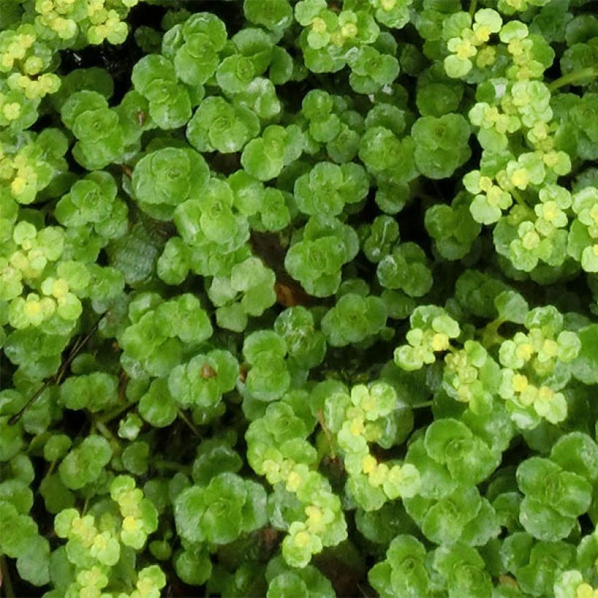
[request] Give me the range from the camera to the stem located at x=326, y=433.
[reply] 32.5 centimeters
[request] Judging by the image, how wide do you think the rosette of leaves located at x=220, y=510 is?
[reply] 1.8 centimeters
